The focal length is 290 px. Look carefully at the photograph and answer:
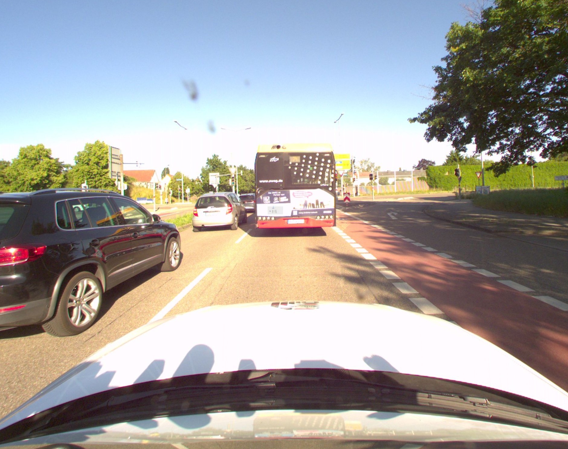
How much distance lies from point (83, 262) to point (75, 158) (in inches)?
2523

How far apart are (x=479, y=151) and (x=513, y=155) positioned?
1780 mm

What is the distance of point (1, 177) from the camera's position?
59.5 meters

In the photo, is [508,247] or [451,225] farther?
[451,225]

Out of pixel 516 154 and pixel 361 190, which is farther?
pixel 361 190

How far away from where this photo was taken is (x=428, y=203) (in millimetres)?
25418

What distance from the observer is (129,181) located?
65643mm

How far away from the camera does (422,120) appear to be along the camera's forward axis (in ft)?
45.7

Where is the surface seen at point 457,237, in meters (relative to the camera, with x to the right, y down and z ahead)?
(5.44, 0.38, 9.16)

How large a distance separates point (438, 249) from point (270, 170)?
5.12 metres

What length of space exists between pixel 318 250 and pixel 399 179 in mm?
62203

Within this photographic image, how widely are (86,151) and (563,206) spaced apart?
222ft

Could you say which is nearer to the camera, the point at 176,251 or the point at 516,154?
the point at 176,251

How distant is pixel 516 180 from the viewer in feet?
207

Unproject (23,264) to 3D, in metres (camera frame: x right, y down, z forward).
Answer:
(-2.55, 0.37, 3.01)

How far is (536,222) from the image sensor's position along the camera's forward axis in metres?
10.6

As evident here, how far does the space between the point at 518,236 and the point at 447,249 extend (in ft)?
11.4

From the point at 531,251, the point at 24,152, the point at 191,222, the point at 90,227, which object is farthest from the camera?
the point at 24,152

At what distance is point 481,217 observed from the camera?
12846 millimetres

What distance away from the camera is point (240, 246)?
8215mm

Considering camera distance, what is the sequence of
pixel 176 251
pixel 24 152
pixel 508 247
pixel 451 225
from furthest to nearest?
pixel 24 152 → pixel 451 225 → pixel 508 247 → pixel 176 251

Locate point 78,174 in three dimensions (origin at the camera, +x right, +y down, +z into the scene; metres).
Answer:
(-37.99, -9.35, 54.74)

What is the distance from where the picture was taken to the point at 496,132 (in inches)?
600
